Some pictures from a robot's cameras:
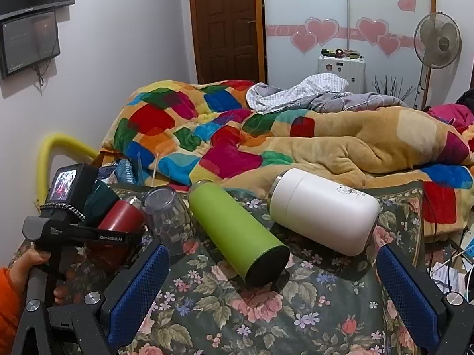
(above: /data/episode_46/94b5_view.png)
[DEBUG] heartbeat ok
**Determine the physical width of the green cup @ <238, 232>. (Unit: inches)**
2.4 in.

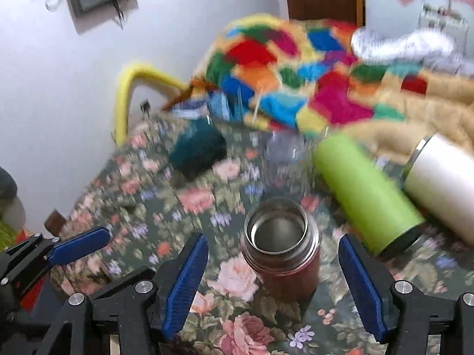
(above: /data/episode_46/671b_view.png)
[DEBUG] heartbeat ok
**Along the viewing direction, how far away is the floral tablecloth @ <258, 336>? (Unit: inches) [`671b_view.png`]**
8.7 in.

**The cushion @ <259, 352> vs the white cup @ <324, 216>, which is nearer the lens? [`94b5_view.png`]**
The cushion.

